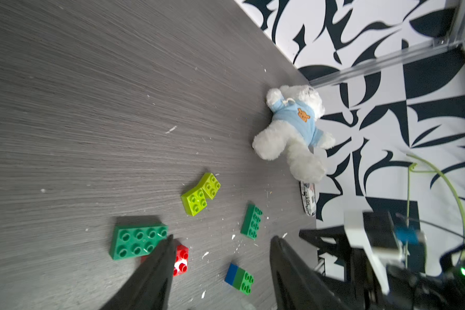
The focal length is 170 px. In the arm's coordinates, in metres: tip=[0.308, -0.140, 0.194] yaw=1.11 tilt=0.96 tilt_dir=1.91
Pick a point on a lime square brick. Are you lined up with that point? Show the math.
Lime square brick: at (193, 198)
Where the gripper would land if it went straight down: (219, 249)
Gap right in the image: about 0.098 m (as if seen from straight overhead; perspective puts the point's pixel left of the landing spot)
Gap up in the image: about 0.008 m
Image right, in the arm's axes = (cos(yaw), sin(yaw)) = (cos(1.11), sin(1.11)) = (0.445, 0.896)
Image up, in the arm's axes = (-sin(yaw), cos(yaw)) = (-0.896, 0.445)
Move = gap right * image right + gap up * image up = 0.098 * (0.445, 0.896) + 0.008 * (-0.896, 0.445) = (0.036, 0.091) m
Target = tip + move = (0.308, -0.140) + (0.036, 0.091) = (0.344, -0.049) m
Length of the move = sqrt(0.036^2 + 0.091^2) = 0.098 m
Lined up (within 0.02 m)? 0.098 >= 0.02, so no
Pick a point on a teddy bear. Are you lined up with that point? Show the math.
Teddy bear: at (292, 133)
Where the gripper would land if it went straight down: (219, 249)
Gap right in the image: about 0.365 m
Gap up in the image: about 0.146 m
Image right, in the arm's axes = (cos(yaw), sin(yaw)) = (cos(1.11), sin(1.11)) = (0.445, 0.896)
Image up, in the arm's axes = (-sin(yaw), cos(yaw)) = (-0.896, 0.445)
Move = gap right * image right + gap up * image up = 0.365 * (0.445, 0.896) + 0.146 * (-0.896, 0.445) = (0.032, 0.392) m
Target = tip + move = (0.308, -0.140) + (0.032, 0.392) = (0.340, 0.252) m
Length of the move = sqrt(0.032^2 + 0.392^2) = 0.393 m
Lined up (within 0.02 m)? 0.393 >= 0.02, so no
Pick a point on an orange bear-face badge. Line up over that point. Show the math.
Orange bear-face badge: at (302, 114)
Where the gripper would land if it went straight down: (219, 249)
Gap right in the image: about 0.395 m
Gap up in the image: about 0.195 m
Image right, in the arm's axes = (cos(yaw), sin(yaw)) = (cos(1.11), sin(1.11)) = (0.445, 0.896)
Image up, in the arm's axes = (-sin(yaw), cos(yaw)) = (-0.896, 0.445)
Move = gap right * image right + gap up * image up = 0.395 * (0.445, 0.896) + 0.195 * (-0.896, 0.445) = (0.001, 0.441) m
Target = tip + move = (0.308, -0.140) + (0.001, 0.441) = (0.309, 0.301) m
Length of the move = sqrt(0.001^2 + 0.441^2) = 0.441 m
Lined up to begin with (within 0.02 m)? 0.441 >= 0.02, so no
